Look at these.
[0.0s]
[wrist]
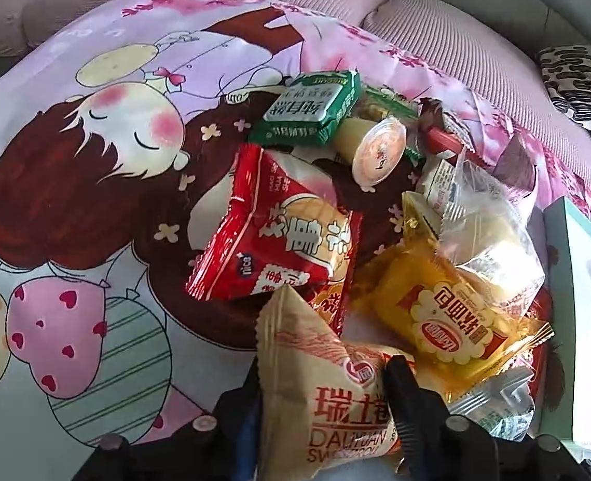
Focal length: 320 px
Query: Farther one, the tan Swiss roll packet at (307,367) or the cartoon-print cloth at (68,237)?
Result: cartoon-print cloth
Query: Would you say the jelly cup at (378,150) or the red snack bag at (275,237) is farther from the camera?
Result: jelly cup
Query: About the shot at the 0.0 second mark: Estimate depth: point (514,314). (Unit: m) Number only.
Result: 0.144
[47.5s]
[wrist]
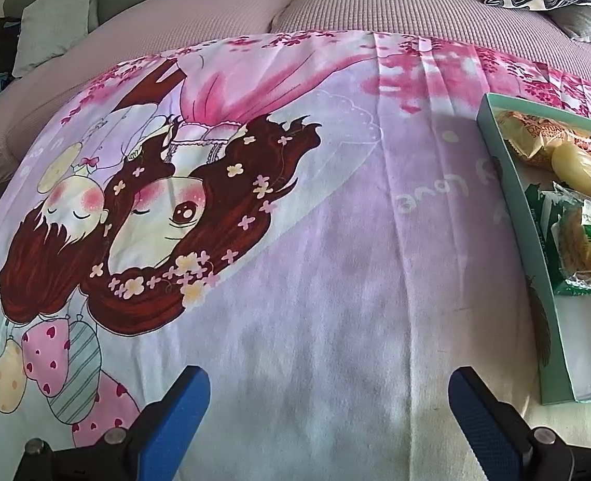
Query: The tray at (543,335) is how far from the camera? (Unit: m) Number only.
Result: 0.123
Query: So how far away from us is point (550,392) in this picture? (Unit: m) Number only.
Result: 0.109
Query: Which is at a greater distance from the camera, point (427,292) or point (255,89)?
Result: point (255,89)
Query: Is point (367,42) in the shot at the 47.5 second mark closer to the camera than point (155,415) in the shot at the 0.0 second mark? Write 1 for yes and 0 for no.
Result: 0
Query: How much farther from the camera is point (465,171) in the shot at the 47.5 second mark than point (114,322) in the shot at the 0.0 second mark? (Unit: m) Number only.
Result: 0.069
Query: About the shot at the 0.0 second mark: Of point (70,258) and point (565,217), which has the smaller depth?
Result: point (70,258)
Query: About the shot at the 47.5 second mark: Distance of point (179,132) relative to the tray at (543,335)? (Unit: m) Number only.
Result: 0.303
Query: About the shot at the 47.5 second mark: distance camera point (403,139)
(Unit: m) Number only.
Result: 0.219
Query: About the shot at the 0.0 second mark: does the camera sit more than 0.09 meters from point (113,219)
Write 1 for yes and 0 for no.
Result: 1
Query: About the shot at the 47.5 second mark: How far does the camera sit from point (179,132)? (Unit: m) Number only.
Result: 0.259
